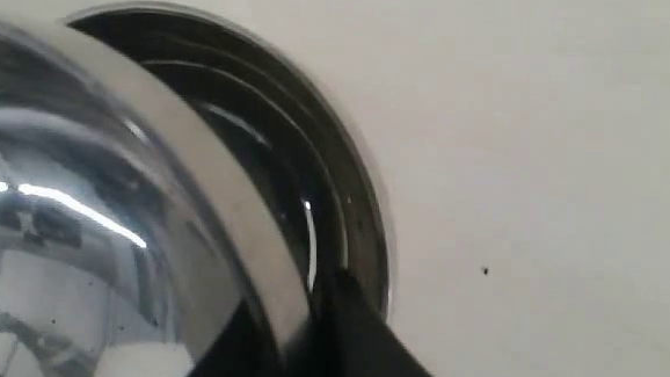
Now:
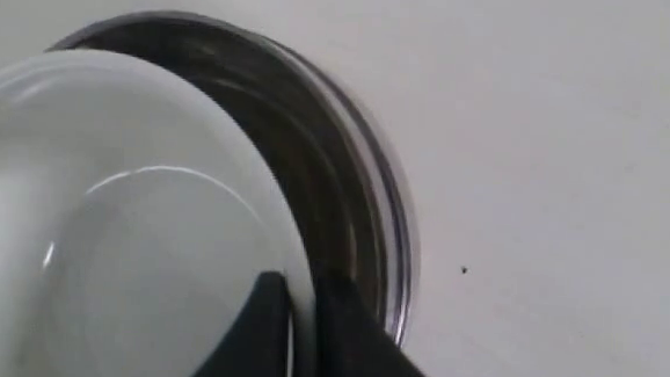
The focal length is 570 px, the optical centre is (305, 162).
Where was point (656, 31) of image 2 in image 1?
out of view
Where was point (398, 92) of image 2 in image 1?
[383, 78]
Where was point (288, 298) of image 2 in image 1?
on the gripper
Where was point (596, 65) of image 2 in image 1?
[595, 21]
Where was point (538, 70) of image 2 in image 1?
[533, 34]
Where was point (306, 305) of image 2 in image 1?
on the gripper
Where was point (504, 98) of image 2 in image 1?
[500, 69]
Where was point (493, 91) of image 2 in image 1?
[487, 63]
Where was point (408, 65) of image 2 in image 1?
[390, 47]
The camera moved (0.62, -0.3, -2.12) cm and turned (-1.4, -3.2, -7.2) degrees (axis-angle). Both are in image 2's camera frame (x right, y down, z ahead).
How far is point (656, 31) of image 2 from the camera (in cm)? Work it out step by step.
Same point in image 1: out of view, so can't triangulate
Depth by eye ≈ 18.2 cm
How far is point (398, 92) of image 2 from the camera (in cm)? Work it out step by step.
Same point in image 1: (383, 78)
Lens distortion: small
Corrected for the turn = (383, 78) rotated by (1.4, 3.2, 7.2) degrees = (427, 75)
Disparity in x = 427 - 398 = 29 px
Pixels from centre = 427 - 305 = 122 px
Depth = (focal length * move right - pixels from centre * move ahead) / disparity = (570 * 0.62 - 122 * (-2.12)) / 29 = (353.4 - (-258.64)) / 29 = 612.04 / 29 = 21.1 cm
